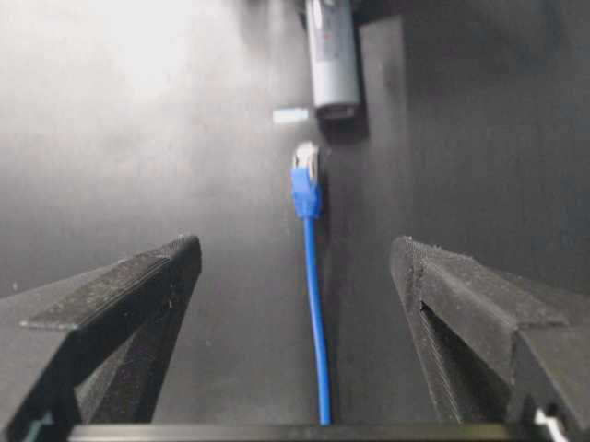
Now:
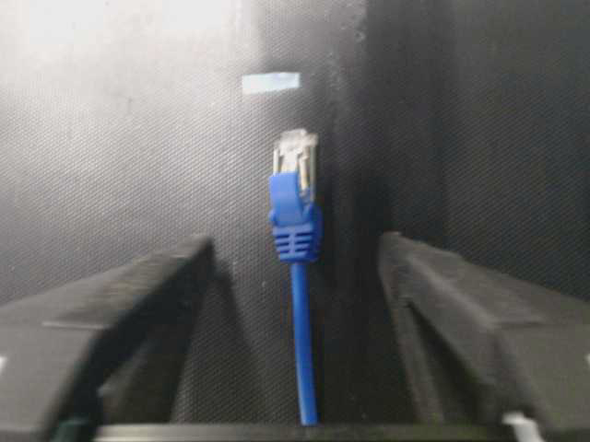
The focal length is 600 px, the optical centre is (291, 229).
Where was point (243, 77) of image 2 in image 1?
[274, 110]
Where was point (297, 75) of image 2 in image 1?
[305, 109]
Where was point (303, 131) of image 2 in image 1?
[310, 143]
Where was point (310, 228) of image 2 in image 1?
[315, 199]
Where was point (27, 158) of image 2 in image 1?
[143, 160]
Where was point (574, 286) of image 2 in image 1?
[466, 232]
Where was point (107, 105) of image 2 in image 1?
[191, 128]
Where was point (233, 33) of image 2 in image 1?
[267, 84]
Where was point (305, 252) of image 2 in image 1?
[310, 210]
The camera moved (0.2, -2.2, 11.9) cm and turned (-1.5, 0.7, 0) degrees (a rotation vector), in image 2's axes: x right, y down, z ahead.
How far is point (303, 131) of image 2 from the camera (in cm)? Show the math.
Match in image 1: (310, 143)
Lens distortion: small
Without the rotation = (310, 143) rotated by (1.5, -0.7, 0) degrees = (303, 127)
Shift in y = 127 − 131 = -4 px, too small to triangulate
Depth ≈ 17.2 cm
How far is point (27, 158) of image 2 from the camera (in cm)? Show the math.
Match in image 1: (143, 160)
Lens distortion: small
Without the rotation = (143, 160) rotated by (1.5, -0.7, 0) degrees = (135, 144)
Shift in x = 135 − 27 = 108 px
Pixels from centre = 135 − 291 = -156 px
Depth = (focal length × move right − pixels from centre × move ahead) ÷ shift = (600 × 0.2 − (-156) × 11.9) ÷ 108 = (120 − (-1856.4)) ÷ 108 = 1976.4 ÷ 108 = 18.3 cm
